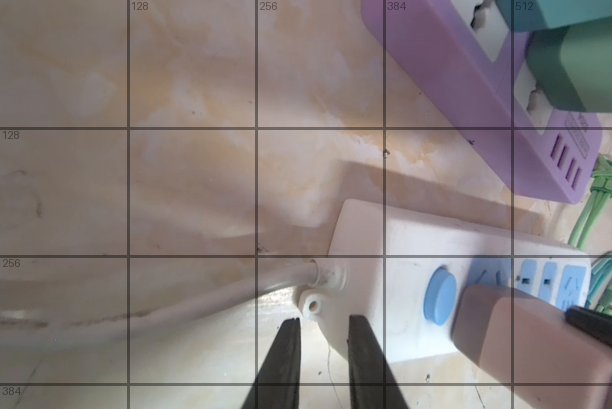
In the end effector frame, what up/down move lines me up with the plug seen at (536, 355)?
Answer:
7 millimeters down relative to the gripper axis.
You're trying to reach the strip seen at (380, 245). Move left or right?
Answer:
Looks like right.
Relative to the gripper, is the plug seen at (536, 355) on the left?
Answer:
nope
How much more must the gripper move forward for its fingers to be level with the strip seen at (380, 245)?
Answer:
17 millimeters in the pointing direction.
